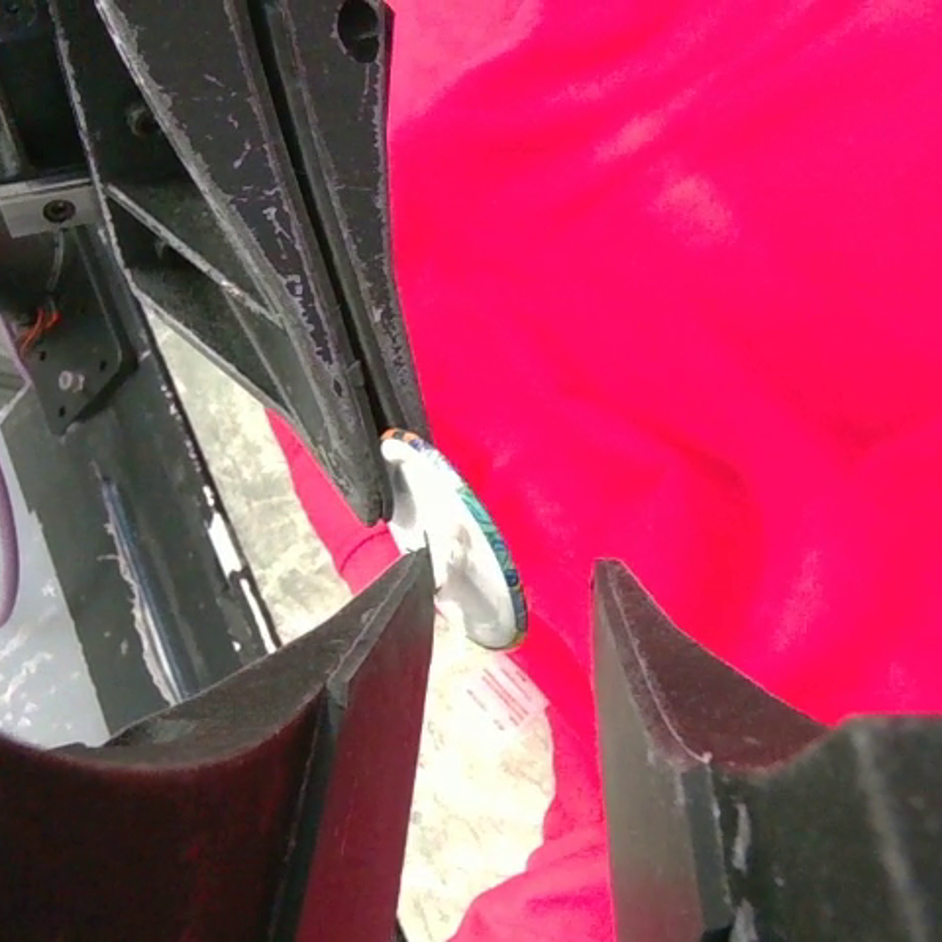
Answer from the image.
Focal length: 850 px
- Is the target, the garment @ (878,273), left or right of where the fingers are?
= right
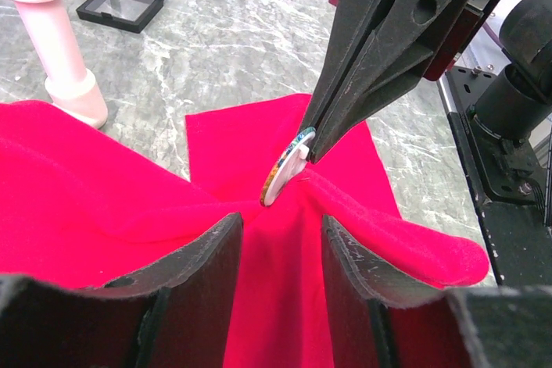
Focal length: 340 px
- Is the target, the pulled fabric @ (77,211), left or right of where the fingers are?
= left
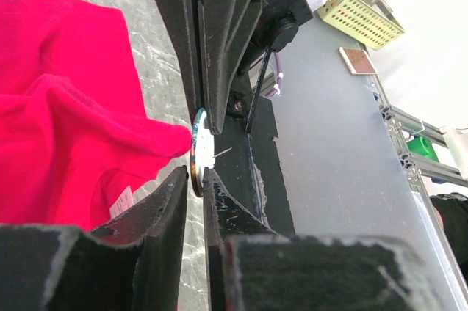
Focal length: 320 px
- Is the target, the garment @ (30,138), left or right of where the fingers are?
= left
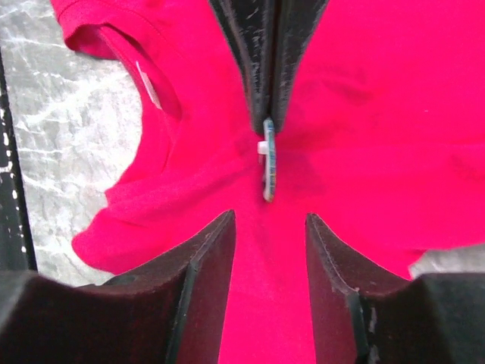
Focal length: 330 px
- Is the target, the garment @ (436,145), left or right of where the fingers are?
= right
